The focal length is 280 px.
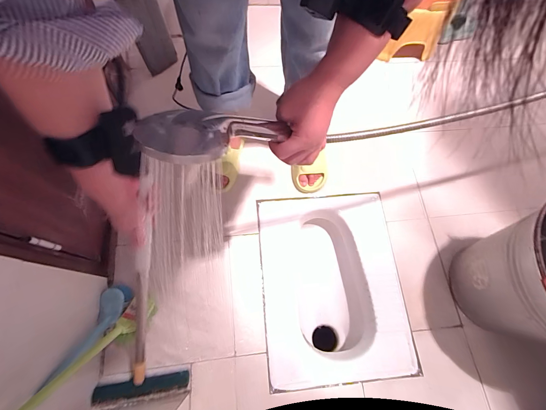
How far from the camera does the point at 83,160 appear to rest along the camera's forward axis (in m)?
0.285

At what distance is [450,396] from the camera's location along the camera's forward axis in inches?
25.83

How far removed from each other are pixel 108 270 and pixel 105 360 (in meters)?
0.211

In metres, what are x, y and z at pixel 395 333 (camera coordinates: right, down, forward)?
(0.316, 0.332, 0.714)

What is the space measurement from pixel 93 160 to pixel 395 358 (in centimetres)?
76.9

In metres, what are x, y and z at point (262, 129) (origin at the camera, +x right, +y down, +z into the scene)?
(-0.013, -0.089, 0.325)

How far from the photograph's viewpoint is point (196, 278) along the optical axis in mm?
740

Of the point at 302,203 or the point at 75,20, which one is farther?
the point at 302,203

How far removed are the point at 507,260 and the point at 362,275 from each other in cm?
33.2

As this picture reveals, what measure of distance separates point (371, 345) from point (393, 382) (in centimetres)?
9.2

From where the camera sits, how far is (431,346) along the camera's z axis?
2.305 ft

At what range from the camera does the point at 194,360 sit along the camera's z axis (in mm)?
662

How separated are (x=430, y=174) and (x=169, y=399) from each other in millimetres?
952

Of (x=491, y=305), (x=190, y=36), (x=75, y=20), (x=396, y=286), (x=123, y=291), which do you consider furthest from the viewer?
(x=396, y=286)

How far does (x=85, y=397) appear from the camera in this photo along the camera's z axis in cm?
60.1

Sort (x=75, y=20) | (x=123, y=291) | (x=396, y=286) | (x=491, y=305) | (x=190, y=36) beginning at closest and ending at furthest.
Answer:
(x=75, y=20) → (x=190, y=36) → (x=491, y=305) → (x=123, y=291) → (x=396, y=286)

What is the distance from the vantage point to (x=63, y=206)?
561 millimetres

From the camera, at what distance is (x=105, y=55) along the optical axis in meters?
0.235

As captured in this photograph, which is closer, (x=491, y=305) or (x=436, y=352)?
(x=491, y=305)

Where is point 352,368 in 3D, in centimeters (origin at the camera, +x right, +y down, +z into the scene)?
(19.5, 40.4, 68.3)

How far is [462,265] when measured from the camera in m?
0.718

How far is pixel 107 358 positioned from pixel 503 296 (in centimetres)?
89.4

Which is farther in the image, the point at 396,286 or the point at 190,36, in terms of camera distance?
the point at 396,286
